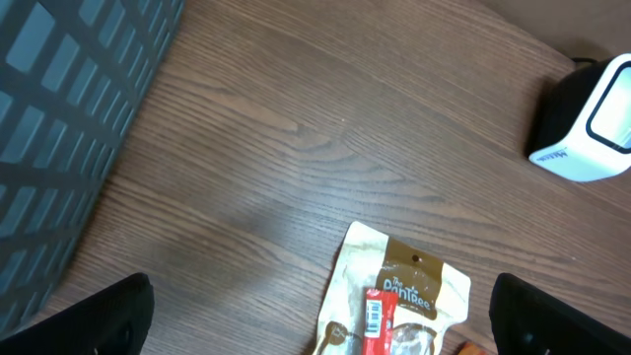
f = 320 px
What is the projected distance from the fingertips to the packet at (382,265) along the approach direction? To be level with the packet at (382,265), the gripper must still advance 182 mm.
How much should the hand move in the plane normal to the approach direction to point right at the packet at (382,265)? In the gripper's frame, pointing the fingers straight at the packet at (382,265) calls for a shift of 66 mm to the right and 150 mm down.
